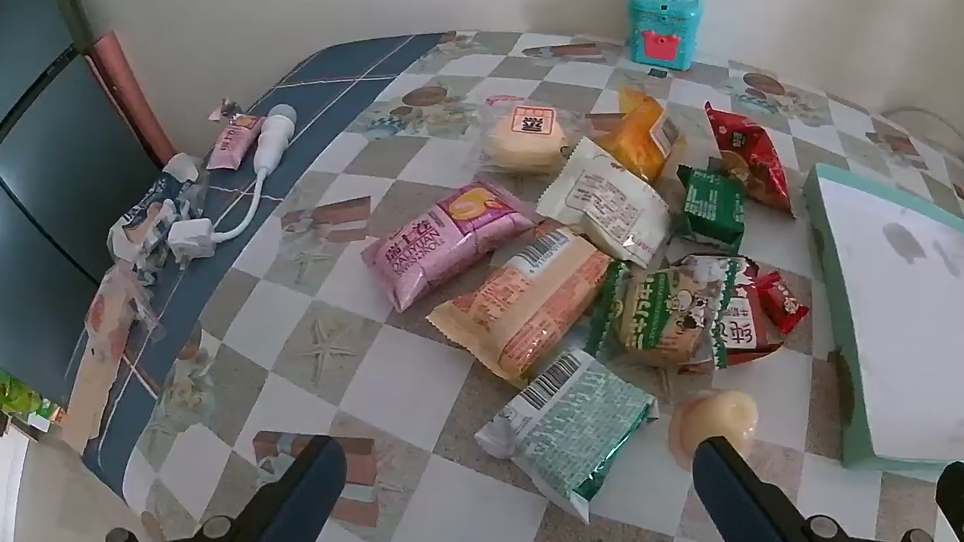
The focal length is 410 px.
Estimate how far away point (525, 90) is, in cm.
37.6
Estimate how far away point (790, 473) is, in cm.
17.8
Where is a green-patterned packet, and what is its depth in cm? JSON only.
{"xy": [565, 431], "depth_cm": 17.9}
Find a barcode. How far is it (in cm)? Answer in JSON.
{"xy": [546, 386], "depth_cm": 19.2}
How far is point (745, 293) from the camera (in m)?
0.21
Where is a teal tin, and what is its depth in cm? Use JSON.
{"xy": [665, 17], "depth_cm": 32.2}
